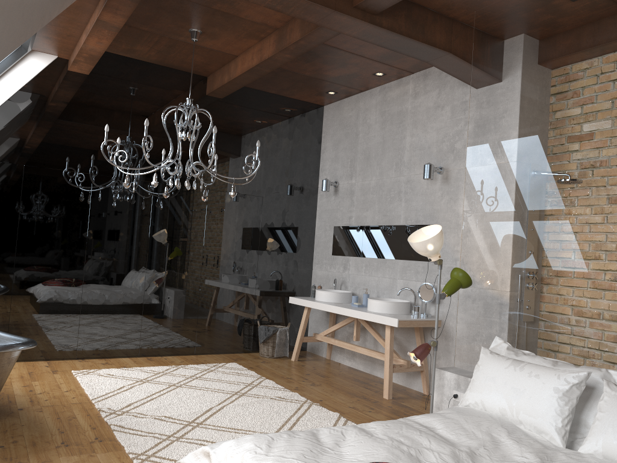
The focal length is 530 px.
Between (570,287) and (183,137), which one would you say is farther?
(183,137)

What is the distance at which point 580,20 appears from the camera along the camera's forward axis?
3555 millimetres

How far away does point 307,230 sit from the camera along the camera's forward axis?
725cm

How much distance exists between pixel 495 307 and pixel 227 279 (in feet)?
11.8

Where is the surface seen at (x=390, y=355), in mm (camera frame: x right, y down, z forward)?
(784, 1181, 5096)

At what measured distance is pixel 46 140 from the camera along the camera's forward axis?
5.56 metres

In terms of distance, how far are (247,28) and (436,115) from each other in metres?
2.09

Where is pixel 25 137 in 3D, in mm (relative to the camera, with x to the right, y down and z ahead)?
(-2896, -963, 5459)

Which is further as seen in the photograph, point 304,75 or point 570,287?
point 304,75

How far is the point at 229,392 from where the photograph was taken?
4807 millimetres

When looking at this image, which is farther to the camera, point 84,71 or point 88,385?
point 84,71

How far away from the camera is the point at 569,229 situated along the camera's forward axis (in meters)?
3.50

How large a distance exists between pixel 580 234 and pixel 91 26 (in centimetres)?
413

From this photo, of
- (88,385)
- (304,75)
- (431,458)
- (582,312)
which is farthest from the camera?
(304,75)

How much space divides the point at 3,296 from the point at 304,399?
3195mm

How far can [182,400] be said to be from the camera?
14.5 feet

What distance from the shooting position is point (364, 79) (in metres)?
6.19

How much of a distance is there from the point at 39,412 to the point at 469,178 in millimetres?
3709

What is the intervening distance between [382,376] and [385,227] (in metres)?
1.65

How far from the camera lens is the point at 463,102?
522 centimetres

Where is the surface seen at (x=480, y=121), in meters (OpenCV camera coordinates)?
(1.35, -0.87, 4.21)

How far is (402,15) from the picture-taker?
13.8ft

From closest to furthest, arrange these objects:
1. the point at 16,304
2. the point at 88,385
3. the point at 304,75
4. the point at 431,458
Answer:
the point at 431,458, the point at 88,385, the point at 16,304, the point at 304,75
